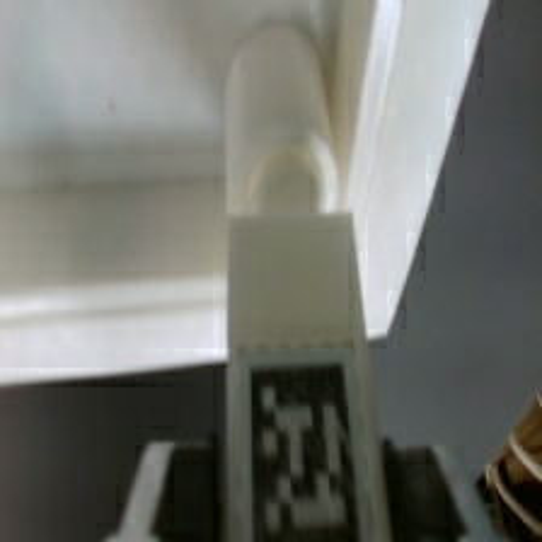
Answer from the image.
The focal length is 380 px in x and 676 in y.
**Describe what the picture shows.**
A blurry close-up shows a gripper with a black-and-white patterned marker in front of a white, box-like structure with a pale cylinder, against a dark grey background.

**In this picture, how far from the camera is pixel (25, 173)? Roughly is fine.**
About 5 in

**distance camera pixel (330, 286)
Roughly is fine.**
About 3 in

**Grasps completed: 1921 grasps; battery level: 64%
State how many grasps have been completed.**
1921 grasps have been completed.

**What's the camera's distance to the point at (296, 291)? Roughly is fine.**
About 3 in

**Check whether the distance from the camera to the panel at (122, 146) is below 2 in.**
No

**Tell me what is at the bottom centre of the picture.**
It is a pale, upright block with a black-and-white square-patterned marker on its face.

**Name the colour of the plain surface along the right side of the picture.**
Dark grey

